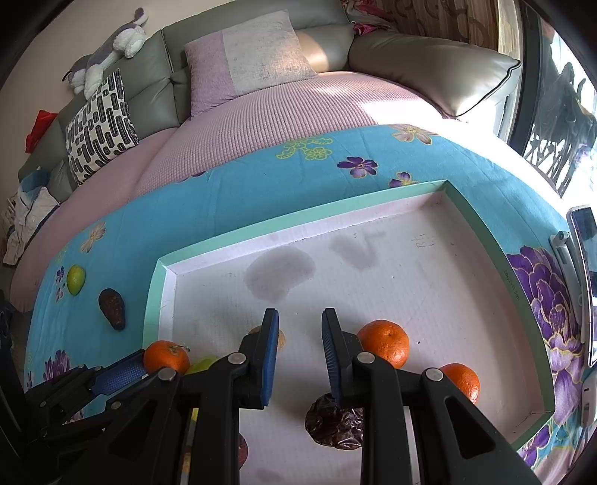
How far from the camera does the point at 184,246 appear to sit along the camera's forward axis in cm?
24.1

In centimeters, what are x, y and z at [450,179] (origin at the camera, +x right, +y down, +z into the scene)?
(18.0, -9.1, 21.3)

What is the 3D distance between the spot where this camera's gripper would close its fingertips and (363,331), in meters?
0.040

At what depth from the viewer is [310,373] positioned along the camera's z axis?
141 millimetres

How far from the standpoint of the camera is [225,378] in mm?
67

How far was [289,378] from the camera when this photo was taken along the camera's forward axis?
5.58 inches

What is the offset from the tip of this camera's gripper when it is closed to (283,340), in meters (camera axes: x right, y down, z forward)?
(-0.011, 0.024, 0.027)

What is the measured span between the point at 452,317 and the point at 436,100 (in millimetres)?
478

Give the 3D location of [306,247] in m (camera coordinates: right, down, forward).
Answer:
(0.008, -0.008, 0.199)

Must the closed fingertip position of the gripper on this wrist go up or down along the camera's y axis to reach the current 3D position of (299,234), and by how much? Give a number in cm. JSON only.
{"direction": "up", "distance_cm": 5.6}

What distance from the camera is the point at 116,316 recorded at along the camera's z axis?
0.624 feet

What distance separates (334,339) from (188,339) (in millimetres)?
140

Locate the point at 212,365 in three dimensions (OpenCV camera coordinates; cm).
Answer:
(-3.1, 4.0, 7.3)

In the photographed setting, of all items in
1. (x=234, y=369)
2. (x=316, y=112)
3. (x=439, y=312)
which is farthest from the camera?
(x=316, y=112)

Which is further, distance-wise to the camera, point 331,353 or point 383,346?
point 383,346

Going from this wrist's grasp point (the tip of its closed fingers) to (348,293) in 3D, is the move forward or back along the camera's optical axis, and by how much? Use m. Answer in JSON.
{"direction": "forward", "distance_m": 0.039}

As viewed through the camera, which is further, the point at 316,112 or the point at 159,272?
the point at 316,112

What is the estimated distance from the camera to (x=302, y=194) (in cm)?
24.2

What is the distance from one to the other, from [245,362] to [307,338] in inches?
3.38

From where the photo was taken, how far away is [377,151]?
0.865ft

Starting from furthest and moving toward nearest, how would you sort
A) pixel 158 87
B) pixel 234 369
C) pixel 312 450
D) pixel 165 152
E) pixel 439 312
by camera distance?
pixel 158 87 > pixel 165 152 > pixel 439 312 > pixel 312 450 > pixel 234 369

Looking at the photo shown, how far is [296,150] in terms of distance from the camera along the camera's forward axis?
11.80 inches

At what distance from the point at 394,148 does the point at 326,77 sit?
46.3 centimetres

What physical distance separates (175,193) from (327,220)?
0.822ft

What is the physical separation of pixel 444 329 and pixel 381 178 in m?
0.172

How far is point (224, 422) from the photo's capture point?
0.049 metres

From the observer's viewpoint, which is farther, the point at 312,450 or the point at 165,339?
the point at 165,339
